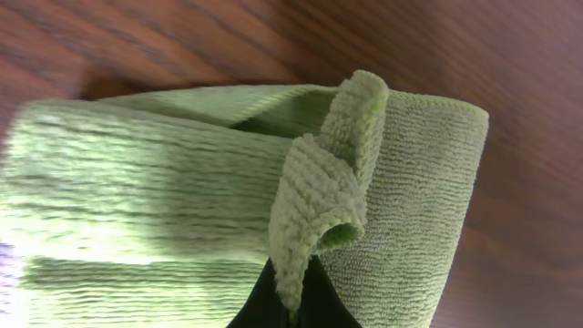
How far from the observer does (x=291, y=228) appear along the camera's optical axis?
8.2 centimetres

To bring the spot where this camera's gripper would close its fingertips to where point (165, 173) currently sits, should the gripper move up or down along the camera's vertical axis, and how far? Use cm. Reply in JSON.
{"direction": "up", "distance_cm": 3.1}

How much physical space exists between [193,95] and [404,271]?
13.0cm

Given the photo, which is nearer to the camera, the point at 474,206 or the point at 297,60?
the point at 297,60

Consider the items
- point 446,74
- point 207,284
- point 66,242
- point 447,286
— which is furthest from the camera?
point 447,286

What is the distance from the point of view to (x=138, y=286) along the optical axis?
11.7 cm

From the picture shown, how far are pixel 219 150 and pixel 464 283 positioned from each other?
7.44 inches

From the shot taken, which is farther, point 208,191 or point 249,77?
point 249,77

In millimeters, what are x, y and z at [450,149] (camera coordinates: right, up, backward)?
(83, 7, -150)

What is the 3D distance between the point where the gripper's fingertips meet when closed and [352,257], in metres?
0.05

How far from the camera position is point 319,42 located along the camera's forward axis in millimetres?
143

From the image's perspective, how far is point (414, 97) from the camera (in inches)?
5.63

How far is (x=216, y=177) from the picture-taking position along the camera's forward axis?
0.11m

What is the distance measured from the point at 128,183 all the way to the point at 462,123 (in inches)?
6.11

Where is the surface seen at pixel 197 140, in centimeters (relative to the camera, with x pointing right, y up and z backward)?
(-3.4, 0.8, -11.0)

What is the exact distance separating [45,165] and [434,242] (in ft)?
0.56

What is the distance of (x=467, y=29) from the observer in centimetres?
17.4

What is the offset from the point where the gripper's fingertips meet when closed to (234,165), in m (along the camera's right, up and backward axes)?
(-0.021, 0.034, -0.021)

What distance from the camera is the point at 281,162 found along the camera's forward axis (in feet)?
0.40

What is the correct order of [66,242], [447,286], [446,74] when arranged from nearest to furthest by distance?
[66,242] → [446,74] → [447,286]

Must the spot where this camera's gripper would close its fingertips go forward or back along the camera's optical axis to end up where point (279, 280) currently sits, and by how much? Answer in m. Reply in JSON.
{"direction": "back", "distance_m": 0.024}

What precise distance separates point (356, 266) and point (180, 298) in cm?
8.0

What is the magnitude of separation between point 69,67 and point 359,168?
11.3cm

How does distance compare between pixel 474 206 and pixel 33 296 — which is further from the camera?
pixel 474 206

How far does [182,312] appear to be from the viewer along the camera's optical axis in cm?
12.6

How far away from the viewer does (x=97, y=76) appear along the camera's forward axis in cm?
11.4

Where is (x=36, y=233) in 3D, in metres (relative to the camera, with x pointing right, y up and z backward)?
(-0.082, -0.023, -0.095)
